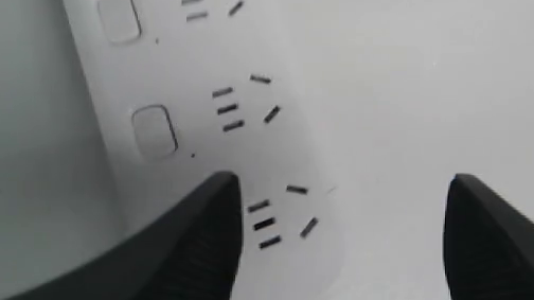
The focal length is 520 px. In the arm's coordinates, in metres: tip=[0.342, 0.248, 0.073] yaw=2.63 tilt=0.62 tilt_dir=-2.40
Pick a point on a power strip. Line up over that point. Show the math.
Power strip: at (213, 50)
Spot straight below the gripper: (296, 227)
Error right in the image ≈ -0.033 m
Error up in the image ≈ 0.062 m
Image right, in the arm's axes = (cos(yaw), sin(yaw)) = (cos(2.63), sin(2.63)) = (-0.872, 0.490)
Image up, in the arm's axes = (-sin(yaw), cos(yaw)) = (-0.490, -0.872)
Move = error right × image right + error up × image up = -0.033 × (-0.872, 0.490) + 0.062 × (-0.490, -0.872) = (-0.002, -0.070) m
New position = tip + move = (0.342, 0.248) + (-0.002, -0.070) = (0.340, 0.178) m
Length of the move = √((-0.002)² + (-0.070)²) = 0.070 m
Lined up to begin with (within 0.02 m)? 0.070 ≥ 0.02, so no
